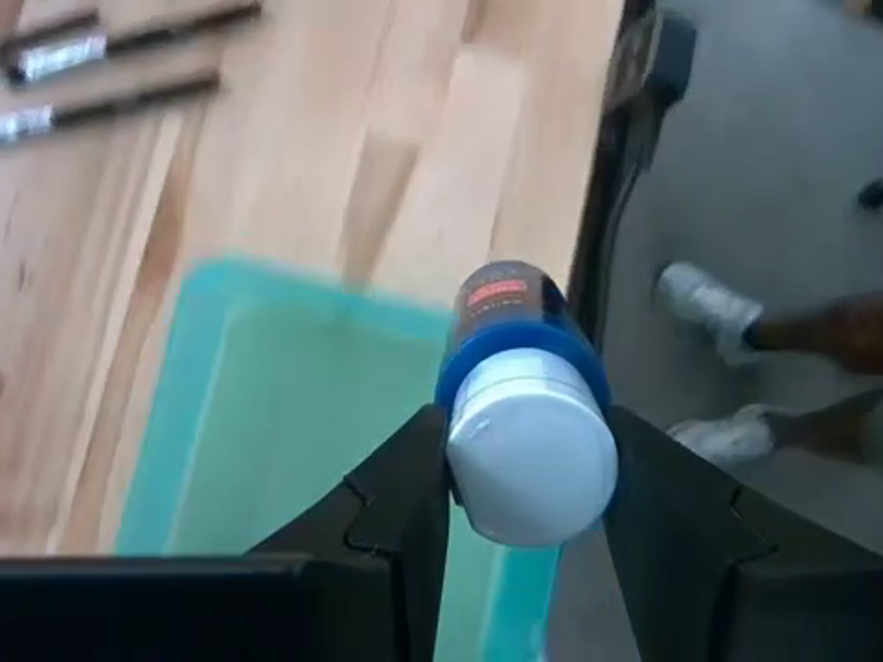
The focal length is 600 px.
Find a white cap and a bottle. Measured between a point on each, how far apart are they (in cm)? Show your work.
White cap: pixel (530, 444), depth ~ 9.0 cm
Bottle: pixel (523, 394), depth ~ 8.8 cm
Gap in the image plane ~ 0.8 cm
Depth gap = 9.0 - 8.8 = 0.2 cm
Straight-line distance = sqrt(gap in the image plane**2 + depth gap**2) = sqrt(0.8**2 + 0.2**2) = 0.8 cm
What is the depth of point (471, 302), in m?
0.134
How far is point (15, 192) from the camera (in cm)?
29.6
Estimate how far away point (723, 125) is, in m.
1.354
